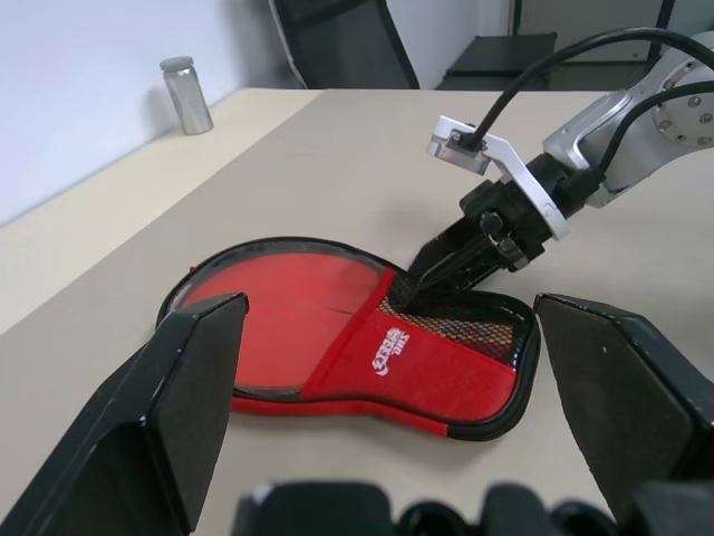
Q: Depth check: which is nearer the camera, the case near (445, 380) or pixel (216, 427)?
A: Pixel (216, 427).
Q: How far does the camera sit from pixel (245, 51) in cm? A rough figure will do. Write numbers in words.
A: Eighty-two centimetres.
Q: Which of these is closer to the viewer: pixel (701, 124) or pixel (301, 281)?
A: Pixel (701, 124).
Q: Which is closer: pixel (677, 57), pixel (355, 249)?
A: Pixel (677, 57).
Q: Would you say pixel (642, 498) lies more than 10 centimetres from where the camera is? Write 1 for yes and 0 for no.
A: 0
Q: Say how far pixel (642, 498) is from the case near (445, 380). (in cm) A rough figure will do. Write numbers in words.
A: Twenty-one centimetres.
